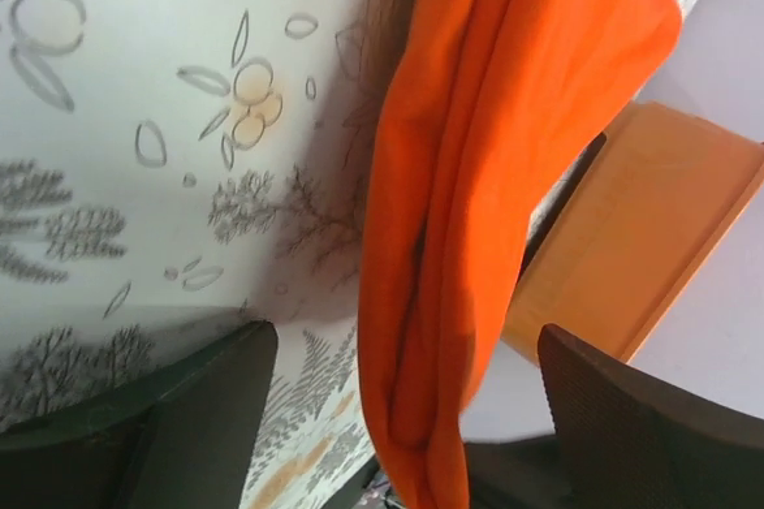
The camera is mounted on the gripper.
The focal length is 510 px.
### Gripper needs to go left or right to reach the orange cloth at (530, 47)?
right

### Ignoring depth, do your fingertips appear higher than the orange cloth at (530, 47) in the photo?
no

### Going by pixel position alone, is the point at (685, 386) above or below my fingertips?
below

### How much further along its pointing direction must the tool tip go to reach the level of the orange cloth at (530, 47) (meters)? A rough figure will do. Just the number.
0.02

